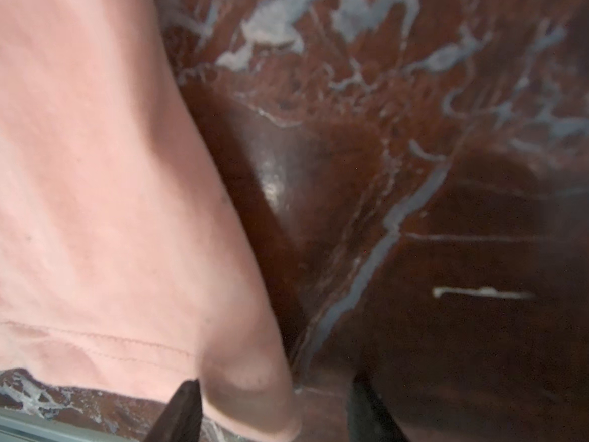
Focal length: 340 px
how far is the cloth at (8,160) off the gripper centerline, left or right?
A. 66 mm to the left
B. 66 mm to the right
A
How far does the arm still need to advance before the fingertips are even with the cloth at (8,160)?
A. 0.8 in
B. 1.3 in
A
